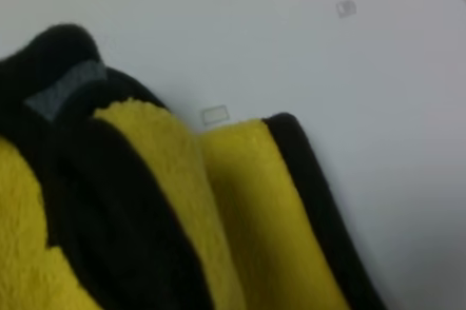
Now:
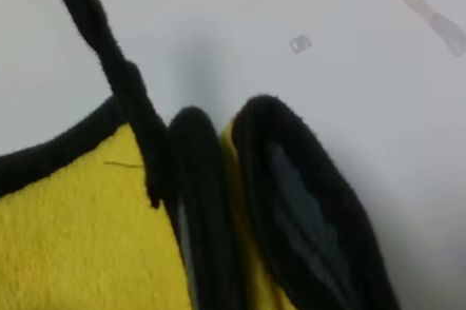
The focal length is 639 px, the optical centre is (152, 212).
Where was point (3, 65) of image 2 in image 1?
out of view
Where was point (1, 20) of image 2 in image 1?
out of view
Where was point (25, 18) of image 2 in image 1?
out of view
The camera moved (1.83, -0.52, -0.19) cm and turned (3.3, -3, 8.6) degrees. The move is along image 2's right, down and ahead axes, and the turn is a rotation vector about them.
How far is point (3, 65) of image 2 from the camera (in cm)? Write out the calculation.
Match in image 1: out of view, so can't triangulate
Depth: about 22.5 cm
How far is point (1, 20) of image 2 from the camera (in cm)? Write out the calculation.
Match in image 1: out of view, so can't triangulate
Depth: about 22.9 cm
